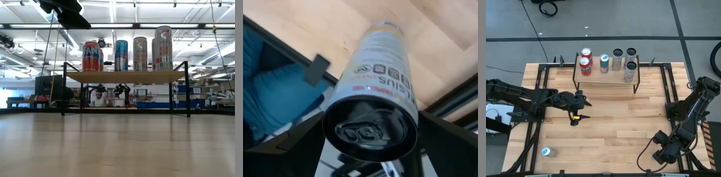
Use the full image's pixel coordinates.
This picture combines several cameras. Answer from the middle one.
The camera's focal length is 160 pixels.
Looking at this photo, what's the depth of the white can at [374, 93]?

It's about 3.2 inches away.

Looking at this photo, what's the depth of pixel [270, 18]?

It's about 8.6 inches away.

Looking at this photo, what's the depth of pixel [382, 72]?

It's about 3.8 inches away.

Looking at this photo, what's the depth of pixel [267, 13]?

It's about 8.4 inches away.

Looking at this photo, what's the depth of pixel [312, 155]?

It's about 3.2 inches away.

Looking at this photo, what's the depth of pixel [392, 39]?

It's about 5.8 inches away.

